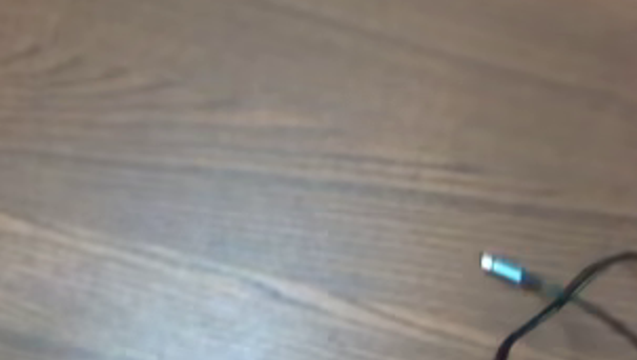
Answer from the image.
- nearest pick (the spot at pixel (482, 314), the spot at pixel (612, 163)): the spot at pixel (482, 314)
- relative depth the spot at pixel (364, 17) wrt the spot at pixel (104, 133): 10.5 centimeters
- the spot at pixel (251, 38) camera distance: 50.6 centimeters
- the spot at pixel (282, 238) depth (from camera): 46.5 centimeters
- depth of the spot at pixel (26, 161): 41.8 centimeters
